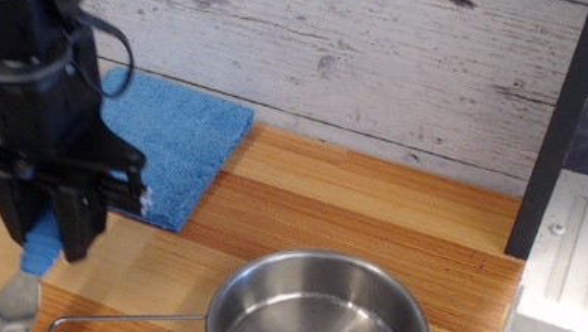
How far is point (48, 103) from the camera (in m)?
0.376
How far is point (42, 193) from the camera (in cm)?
45.0
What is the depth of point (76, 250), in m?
0.429
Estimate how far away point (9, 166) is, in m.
0.417
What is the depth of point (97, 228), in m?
0.446
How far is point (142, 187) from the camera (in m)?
0.403
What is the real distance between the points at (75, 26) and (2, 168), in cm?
7.5
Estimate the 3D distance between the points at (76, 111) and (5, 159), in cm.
4.3
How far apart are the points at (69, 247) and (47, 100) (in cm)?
8.2
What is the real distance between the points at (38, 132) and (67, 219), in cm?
4.6
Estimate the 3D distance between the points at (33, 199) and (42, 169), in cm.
3.2
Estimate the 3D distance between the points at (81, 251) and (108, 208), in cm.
2.5
